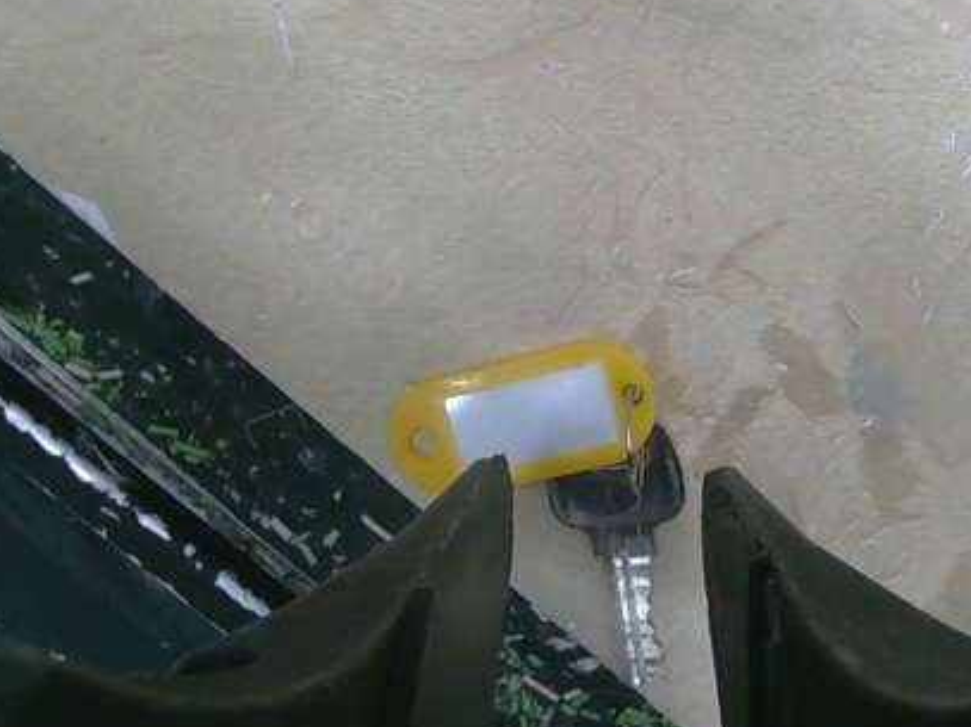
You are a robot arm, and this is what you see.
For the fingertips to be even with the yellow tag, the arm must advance 2.0 cm.
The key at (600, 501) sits 1.9 cm from the gripper's fingertips.
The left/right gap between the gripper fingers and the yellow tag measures 0.7 cm left.
